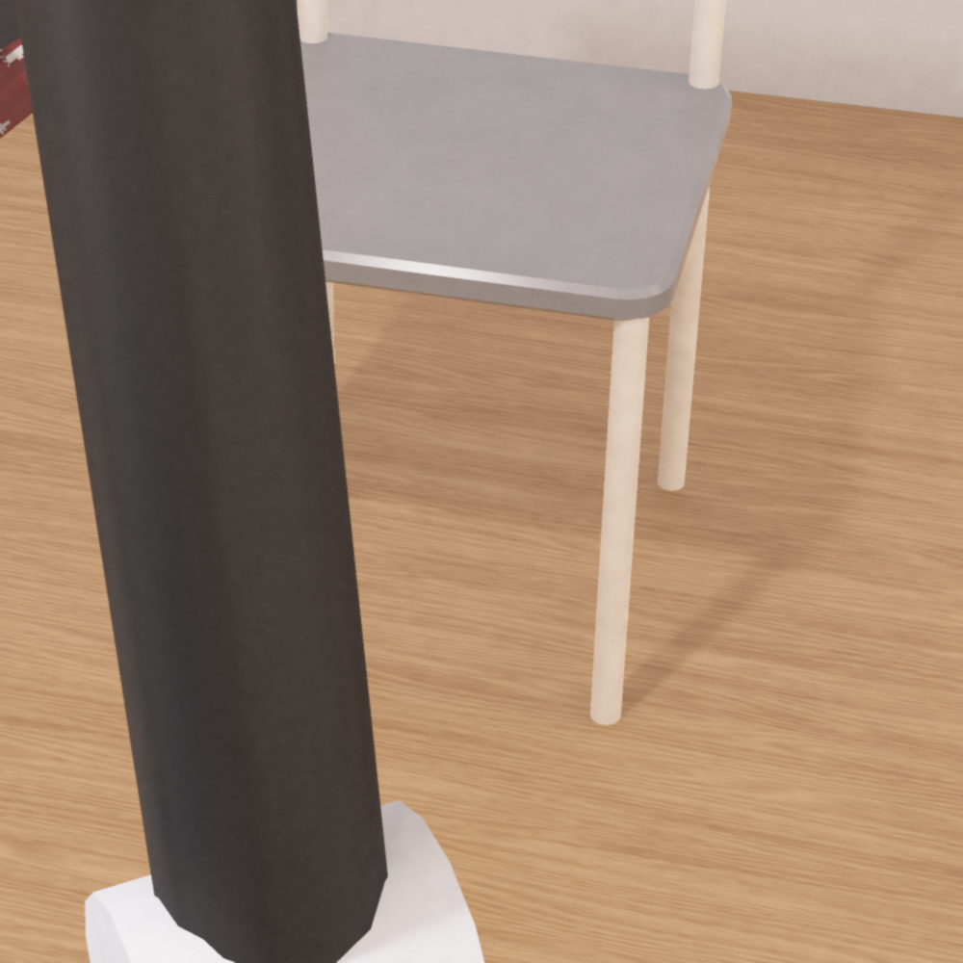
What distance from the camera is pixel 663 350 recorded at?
262.2 cm

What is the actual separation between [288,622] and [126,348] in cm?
9.4

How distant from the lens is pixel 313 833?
689 mm

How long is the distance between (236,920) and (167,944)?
2.5 cm

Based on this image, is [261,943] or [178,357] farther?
[261,943]

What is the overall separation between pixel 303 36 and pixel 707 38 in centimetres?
38.9

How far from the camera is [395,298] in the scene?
2.706 metres

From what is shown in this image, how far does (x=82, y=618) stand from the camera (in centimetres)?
220.5

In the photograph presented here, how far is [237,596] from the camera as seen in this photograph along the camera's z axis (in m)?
0.651

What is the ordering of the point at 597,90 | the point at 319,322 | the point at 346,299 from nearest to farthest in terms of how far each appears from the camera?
the point at 319,322 → the point at 597,90 → the point at 346,299

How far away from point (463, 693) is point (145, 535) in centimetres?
149.0

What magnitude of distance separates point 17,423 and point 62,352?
0.146 metres

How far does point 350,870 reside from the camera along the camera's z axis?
2.310 feet

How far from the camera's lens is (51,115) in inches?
23.88

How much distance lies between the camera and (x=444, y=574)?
2.273 meters

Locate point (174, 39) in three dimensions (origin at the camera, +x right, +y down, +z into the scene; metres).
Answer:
(-0.079, -0.113, 0.587)

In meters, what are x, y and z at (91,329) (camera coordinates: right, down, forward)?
(-0.107, -0.042, 0.628)

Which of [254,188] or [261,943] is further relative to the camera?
[261,943]

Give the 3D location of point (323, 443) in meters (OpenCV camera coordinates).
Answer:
(-0.045, -0.011, 0.654)

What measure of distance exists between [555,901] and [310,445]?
131.8 centimetres

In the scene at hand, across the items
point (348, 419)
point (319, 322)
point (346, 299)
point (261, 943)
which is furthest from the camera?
point (346, 299)

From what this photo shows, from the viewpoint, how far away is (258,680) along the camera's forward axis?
664 millimetres

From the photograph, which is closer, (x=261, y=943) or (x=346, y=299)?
(x=261, y=943)
